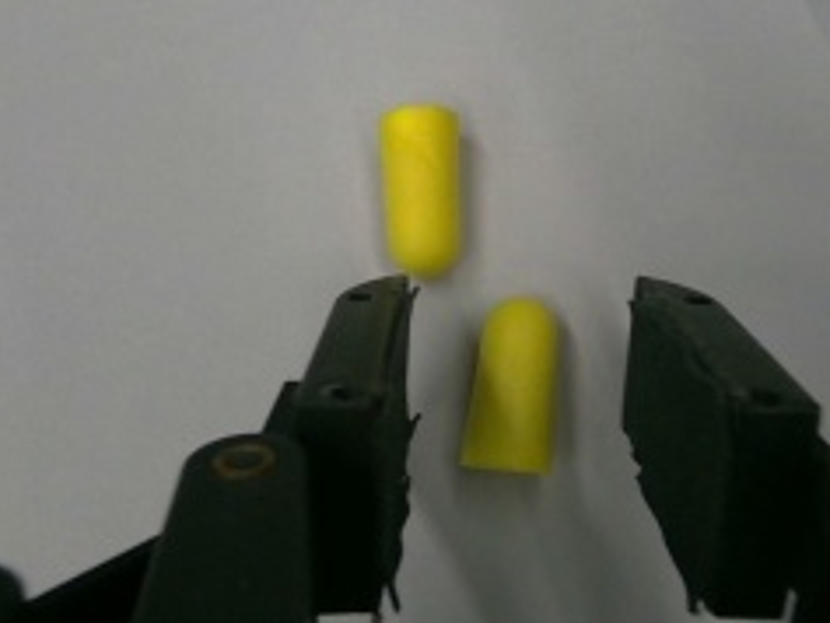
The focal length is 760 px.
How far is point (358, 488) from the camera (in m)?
0.07
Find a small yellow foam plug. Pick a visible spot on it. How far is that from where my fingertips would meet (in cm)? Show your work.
Where the fingertips would meet: pixel (503, 324), depth ≈ 11.2 cm
Small yellow foam plug: pixel (509, 425), depth ≈ 10.2 cm
Forward = object depth − fingertip depth = 10.2 − 11.2 = -1.0 cm
Right of the fingertips ≈ 0.0 cm
Down from the fingertips ≈ 1.3 cm
Total distance = √(forward² + right² + down²) = √((-1.0)² + 0.0² + 1.3²) = 1.6 cm
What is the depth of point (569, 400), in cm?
11.3
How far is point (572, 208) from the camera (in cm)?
11.9
